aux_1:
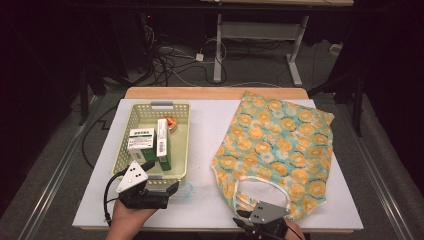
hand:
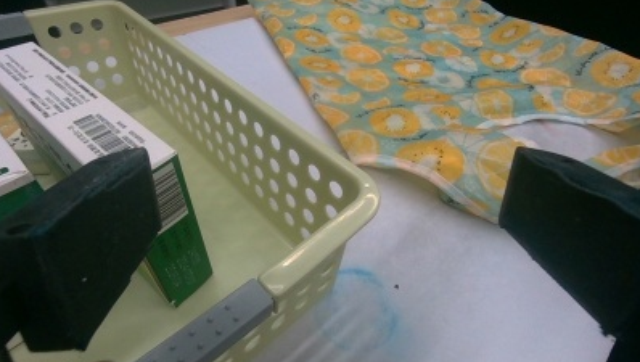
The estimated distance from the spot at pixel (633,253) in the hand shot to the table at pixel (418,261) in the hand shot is 168 millimetres.
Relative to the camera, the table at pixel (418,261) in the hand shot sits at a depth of 221 millimetres.
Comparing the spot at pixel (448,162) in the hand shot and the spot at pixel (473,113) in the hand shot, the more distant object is the spot at pixel (473,113) in the hand shot.
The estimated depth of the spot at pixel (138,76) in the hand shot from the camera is 304 millimetres.
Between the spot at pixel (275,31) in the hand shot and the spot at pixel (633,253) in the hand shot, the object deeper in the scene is the spot at pixel (275,31) in the hand shot.
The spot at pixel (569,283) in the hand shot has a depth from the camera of 71 millimetres.
